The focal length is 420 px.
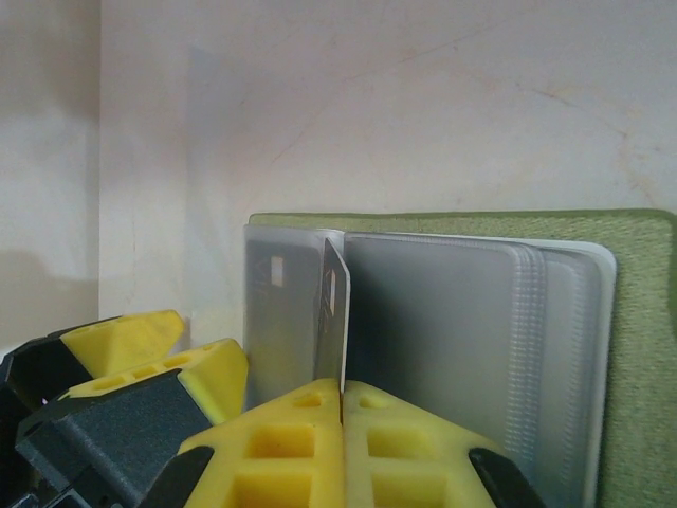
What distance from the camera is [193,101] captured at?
0.253 metres

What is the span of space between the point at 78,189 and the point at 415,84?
58.2 centimetres

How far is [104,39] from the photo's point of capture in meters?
0.503

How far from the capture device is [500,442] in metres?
0.083

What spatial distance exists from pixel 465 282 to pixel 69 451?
0.126 metres

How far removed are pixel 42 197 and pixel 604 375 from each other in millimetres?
641

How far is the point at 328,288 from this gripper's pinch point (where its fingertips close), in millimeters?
37

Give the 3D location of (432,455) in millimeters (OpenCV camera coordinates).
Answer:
(16, 33, 67)

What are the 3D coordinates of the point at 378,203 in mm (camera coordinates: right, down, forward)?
(13, -15, 125)

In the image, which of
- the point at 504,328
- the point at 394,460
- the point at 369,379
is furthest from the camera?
the point at 369,379

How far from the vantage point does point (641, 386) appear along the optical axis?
2.66 inches

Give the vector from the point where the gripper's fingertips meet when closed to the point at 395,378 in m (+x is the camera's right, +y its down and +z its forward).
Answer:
(0.014, -0.001, 0.015)

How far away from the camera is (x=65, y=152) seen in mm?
547

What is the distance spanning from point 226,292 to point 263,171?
0.226 ft

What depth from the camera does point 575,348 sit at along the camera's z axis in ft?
0.239

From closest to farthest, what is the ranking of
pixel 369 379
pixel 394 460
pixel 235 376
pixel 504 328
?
pixel 394 460 < pixel 504 328 < pixel 369 379 < pixel 235 376

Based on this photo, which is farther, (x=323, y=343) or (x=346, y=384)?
(x=323, y=343)

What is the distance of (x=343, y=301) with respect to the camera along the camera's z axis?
3.89 inches

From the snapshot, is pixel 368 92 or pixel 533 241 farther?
pixel 368 92

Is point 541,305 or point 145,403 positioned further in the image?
point 145,403

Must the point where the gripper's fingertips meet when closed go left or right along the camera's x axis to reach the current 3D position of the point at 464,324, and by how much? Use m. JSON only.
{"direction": "right", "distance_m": 0.027}

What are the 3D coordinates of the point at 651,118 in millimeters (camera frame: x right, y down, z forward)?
(54, -24, 71)

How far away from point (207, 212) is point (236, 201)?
0.038m

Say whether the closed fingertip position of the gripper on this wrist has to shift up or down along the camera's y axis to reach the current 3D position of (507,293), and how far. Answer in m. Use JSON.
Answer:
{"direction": "up", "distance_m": 0.026}

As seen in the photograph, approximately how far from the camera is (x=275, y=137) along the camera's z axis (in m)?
0.173

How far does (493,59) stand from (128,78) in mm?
404

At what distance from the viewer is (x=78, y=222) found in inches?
22.14
